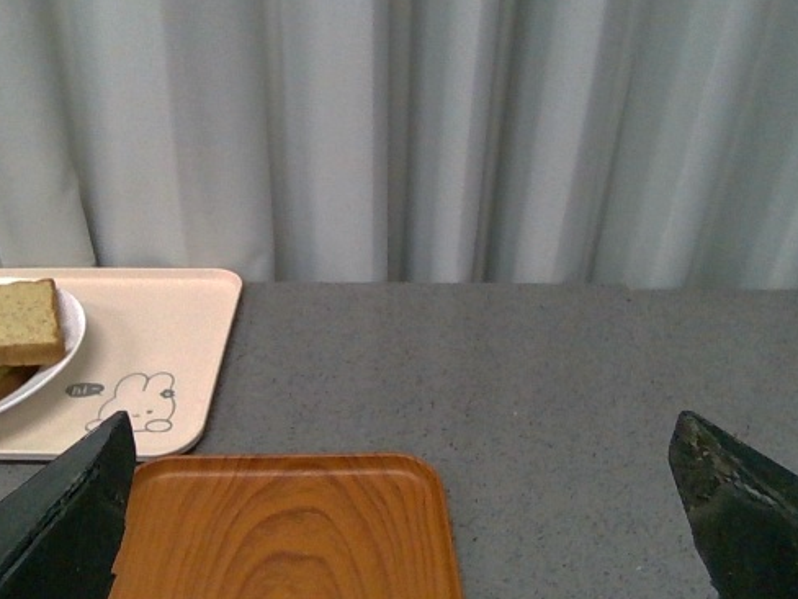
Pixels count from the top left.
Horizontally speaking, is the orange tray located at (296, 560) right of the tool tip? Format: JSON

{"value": false}

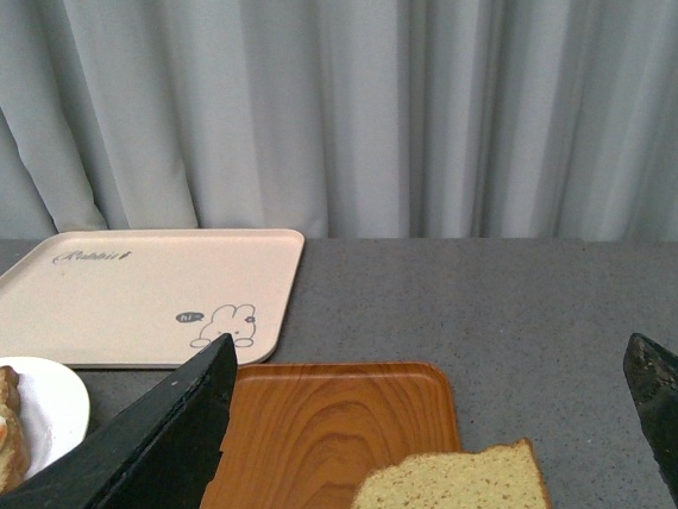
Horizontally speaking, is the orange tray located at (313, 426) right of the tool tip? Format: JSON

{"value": false}

